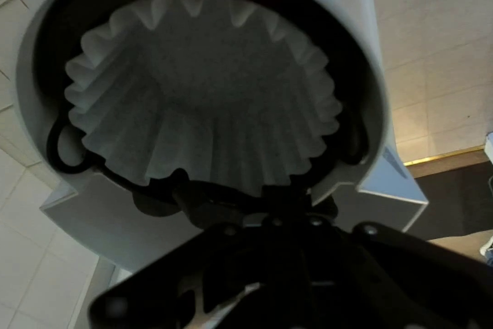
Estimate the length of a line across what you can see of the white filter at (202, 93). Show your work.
Real size ≈ 11.0 cm
Edge pixels: (73, 81), (341, 106)
Apparent size = sqrt((341 - 73)^2 + (106 - 81)^2) = 269 px
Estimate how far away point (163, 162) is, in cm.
18.2
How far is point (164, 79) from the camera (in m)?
0.197
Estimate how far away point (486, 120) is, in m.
1.562
